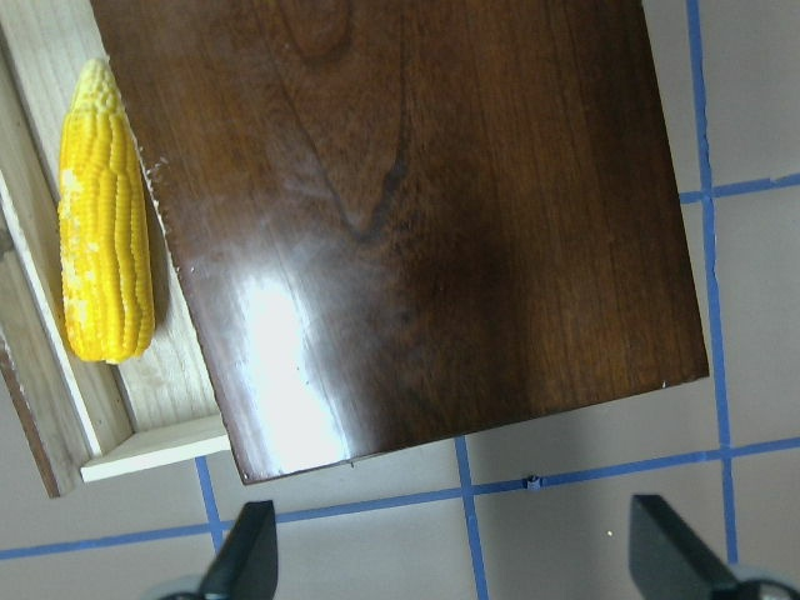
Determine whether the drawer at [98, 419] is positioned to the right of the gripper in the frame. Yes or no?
No
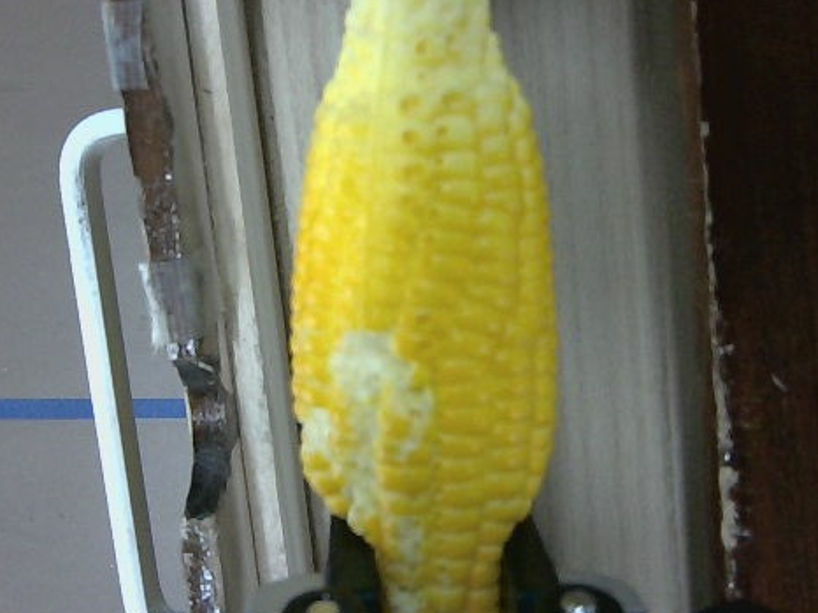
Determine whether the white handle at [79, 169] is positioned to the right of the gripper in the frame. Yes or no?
No
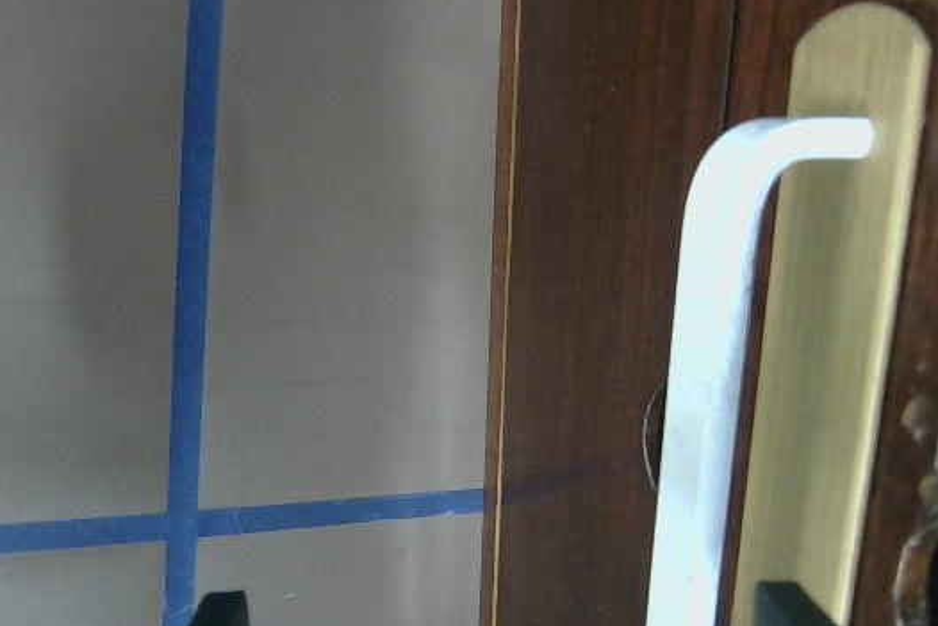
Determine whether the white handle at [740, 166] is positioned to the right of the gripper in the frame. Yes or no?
Yes
